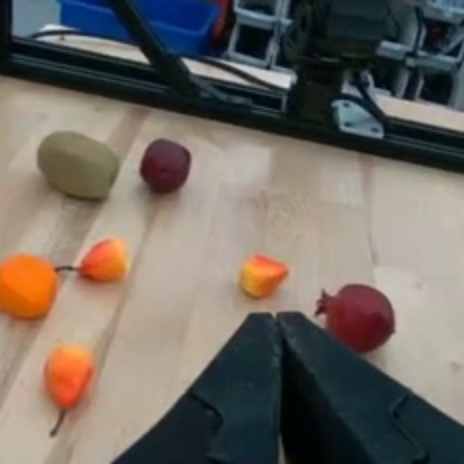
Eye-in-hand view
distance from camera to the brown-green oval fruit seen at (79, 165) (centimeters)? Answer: ~53.7 cm
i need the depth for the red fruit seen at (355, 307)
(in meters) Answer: ~0.444 m
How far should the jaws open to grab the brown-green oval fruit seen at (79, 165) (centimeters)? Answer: ~6.9 cm
